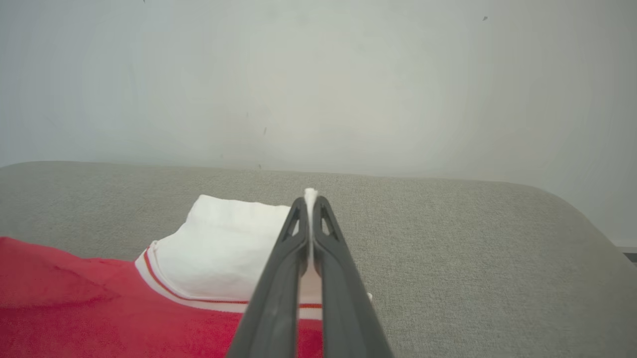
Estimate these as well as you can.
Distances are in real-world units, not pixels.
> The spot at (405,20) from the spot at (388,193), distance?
About 29.3cm
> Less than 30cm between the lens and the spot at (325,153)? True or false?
False
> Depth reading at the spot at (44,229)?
About 26.5cm
